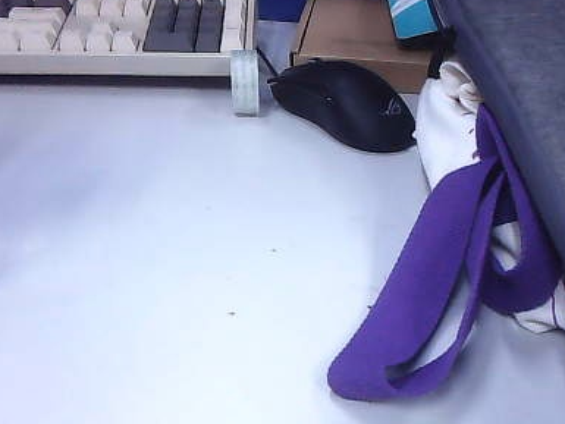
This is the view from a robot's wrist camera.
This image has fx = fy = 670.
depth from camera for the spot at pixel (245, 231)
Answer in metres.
0.388
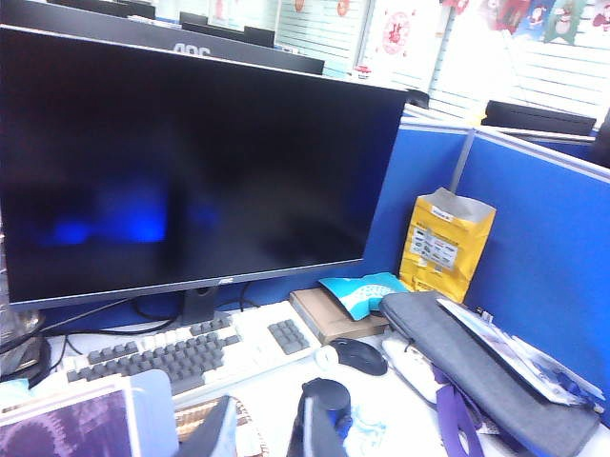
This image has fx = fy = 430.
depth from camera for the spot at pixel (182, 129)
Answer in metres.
0.599
